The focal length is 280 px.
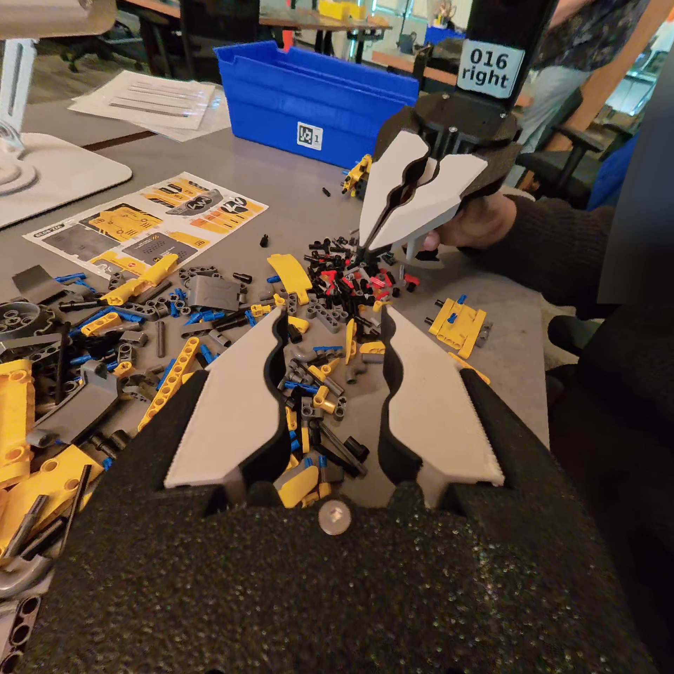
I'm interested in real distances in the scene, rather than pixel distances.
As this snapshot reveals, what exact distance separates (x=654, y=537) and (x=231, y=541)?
0.895ft

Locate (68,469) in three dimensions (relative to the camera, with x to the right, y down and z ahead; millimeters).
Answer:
(-137, 67, 144)

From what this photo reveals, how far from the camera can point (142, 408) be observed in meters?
0.176

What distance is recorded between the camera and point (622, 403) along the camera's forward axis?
227 mm

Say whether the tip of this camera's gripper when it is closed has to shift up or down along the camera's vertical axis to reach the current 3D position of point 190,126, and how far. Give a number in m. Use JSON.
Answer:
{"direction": "up", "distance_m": 0.331}

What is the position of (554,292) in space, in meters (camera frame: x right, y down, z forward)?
(0.251, -0.051, 0.326)

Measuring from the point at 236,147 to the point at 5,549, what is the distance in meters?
0.511

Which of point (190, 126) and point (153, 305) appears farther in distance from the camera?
point (190, 126)

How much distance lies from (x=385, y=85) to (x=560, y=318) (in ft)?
1.704

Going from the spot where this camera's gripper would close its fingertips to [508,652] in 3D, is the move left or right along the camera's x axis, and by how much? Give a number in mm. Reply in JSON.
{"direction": "right", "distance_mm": 23}

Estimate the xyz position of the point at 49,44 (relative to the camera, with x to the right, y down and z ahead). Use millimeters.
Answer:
(-2864, -2913, 2819)

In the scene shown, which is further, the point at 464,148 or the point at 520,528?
the point at 464,148

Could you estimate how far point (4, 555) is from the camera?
0.392 ft

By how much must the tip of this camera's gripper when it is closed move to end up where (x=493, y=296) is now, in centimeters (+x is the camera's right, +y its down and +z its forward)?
(17.4, -3.1, 16.2)

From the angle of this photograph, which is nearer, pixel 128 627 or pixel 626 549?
pixel 128 627

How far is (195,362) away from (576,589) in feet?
0.695

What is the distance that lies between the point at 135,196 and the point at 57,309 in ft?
0.581

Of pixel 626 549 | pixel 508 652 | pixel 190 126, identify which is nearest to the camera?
pixel 508 652

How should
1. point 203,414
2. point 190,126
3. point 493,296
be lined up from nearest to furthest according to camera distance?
point 203,414 → point 493,296 → point 190,126

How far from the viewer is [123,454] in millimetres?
67

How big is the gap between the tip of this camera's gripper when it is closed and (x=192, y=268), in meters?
0.170

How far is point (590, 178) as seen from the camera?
1415 mm

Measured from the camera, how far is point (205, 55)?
1.572 m

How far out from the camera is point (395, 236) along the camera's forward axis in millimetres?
161

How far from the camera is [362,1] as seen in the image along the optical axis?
4.805 metres

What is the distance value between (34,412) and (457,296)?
13.52 inches

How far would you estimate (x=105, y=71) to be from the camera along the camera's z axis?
8.949 ft
